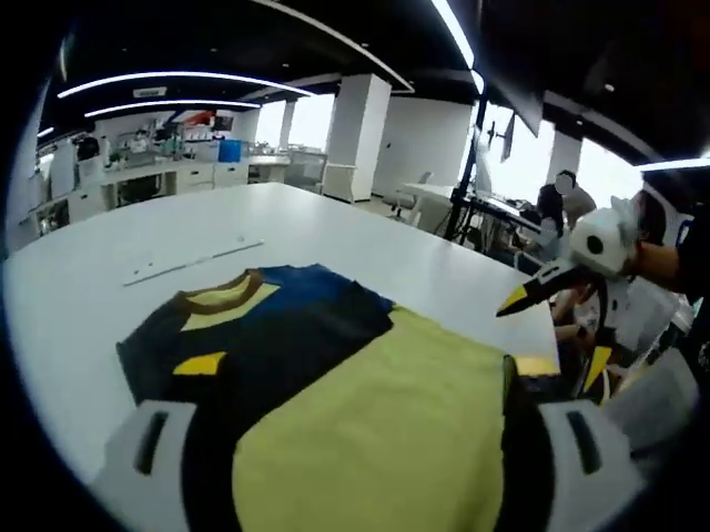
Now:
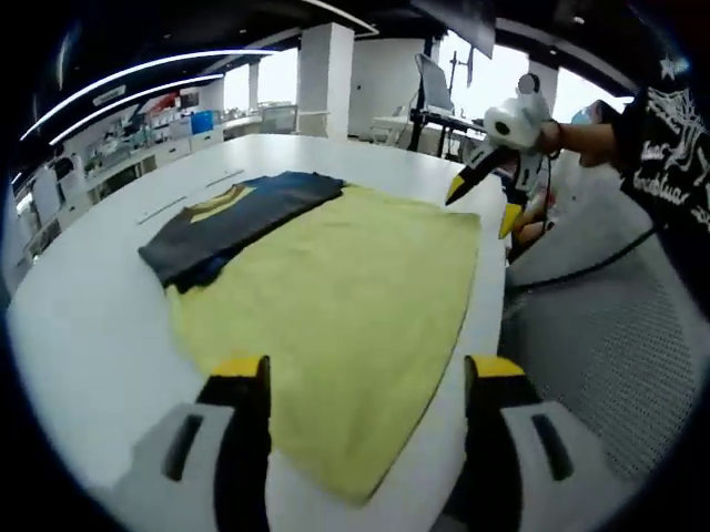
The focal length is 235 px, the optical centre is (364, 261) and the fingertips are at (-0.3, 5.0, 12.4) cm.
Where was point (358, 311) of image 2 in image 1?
out of view
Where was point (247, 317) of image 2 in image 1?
out of view
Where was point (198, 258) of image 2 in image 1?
[196, 417]
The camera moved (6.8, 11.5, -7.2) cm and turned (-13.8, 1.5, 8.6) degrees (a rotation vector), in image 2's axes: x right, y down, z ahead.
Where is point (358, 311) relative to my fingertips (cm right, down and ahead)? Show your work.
In image 1: out of view, so can't triangulate
Depth by eye ≈ 19.1 cm
Right of the camera = (x − centre x) × depth ÷ focal length = (358 − 364) × 19.1 ÷ 235 = -0.5 cm
Down from the camera = (y − centre y) × depth ÷ focal length = (311 − 261) × 19.1 ÷ 235 = 4.1 cm
From the fingertips = (right, down, depth) − fingertips = (-0.5, 4.1, 19.1) − (-0.3, 5.0, 12.4) = (-0.2, -0.9, 6.7) cm
Between the fingers? no
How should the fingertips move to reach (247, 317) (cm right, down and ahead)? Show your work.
In image 1: out of view, so can't triangulate
Depth by eye ≈ 17.4 cm
Right of the camera ≈ -9.7 cm
Down from the camera ≈ 4.7 cm
From the fingertips = (right, down, depth) − fingertips = (-9.7, 4.7, 17.4) − (-0.3, 5.0, 12.4) = (-9.4, -0.3, 5.0) cm
Between the fingers? no
